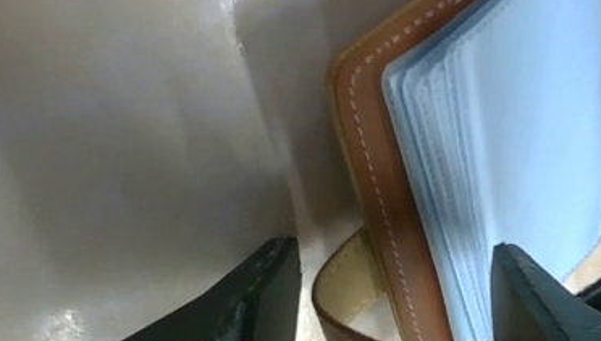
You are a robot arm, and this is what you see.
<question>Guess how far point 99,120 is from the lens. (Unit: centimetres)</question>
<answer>Maybe 11.9 centimetres.</answer>
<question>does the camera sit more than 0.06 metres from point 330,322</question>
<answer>Yes.</answer>
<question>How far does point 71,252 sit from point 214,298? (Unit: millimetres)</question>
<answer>Looks like 33 millimetres.</answer>
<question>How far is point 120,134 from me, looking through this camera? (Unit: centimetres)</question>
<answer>Depth: 12.2 centimetres.</answer>
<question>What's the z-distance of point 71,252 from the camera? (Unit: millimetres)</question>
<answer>I'd estimate 128 millimetres.</answer>
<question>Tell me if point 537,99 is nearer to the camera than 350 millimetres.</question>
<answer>Yes.</answer>
